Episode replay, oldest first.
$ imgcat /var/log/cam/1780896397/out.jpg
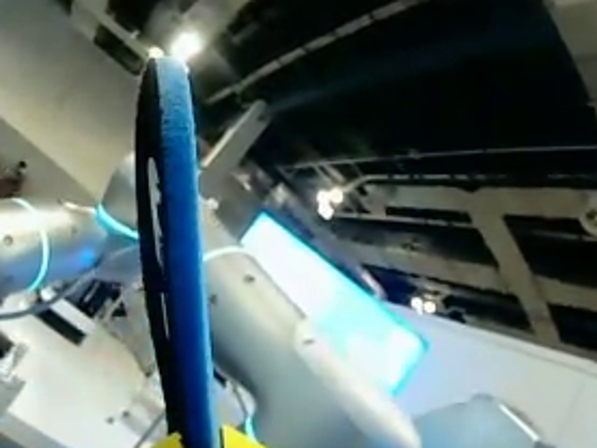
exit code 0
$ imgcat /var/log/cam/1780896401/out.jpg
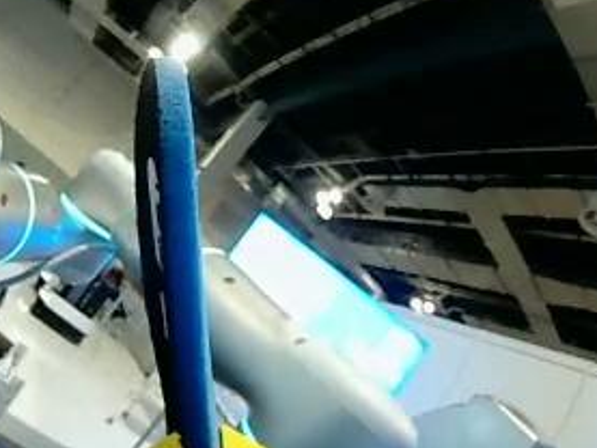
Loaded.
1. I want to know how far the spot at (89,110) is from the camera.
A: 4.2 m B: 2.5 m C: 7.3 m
C
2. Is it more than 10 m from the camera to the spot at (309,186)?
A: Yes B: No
B
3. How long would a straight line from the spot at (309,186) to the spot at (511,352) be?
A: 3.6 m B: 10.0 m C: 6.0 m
C
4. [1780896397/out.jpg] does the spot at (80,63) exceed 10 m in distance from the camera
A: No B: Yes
A
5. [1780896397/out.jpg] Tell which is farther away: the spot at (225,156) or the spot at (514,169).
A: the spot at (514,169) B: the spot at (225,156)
B
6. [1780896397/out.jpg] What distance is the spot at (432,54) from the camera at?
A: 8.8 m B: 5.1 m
B
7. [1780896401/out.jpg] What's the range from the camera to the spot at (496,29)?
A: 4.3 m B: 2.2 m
A
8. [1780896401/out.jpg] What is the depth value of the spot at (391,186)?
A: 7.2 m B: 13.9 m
A
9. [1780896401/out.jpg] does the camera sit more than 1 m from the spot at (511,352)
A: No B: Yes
B
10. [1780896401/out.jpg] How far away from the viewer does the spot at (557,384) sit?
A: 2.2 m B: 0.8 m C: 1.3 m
A
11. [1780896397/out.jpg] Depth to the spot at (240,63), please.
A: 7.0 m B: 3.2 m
A
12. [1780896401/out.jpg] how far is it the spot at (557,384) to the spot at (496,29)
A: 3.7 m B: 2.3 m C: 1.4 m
A
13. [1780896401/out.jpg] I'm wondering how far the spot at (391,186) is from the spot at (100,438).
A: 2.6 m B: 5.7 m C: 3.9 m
B
